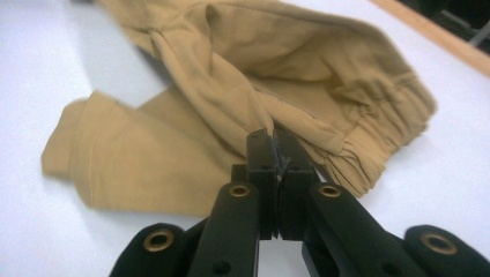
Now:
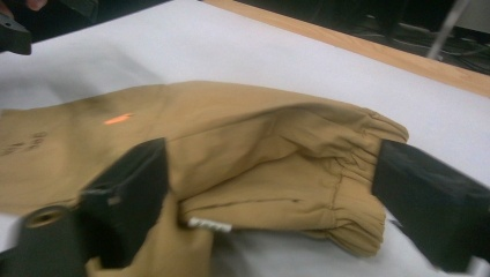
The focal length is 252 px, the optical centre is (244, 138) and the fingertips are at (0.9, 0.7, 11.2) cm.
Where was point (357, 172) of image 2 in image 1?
[374, 126]
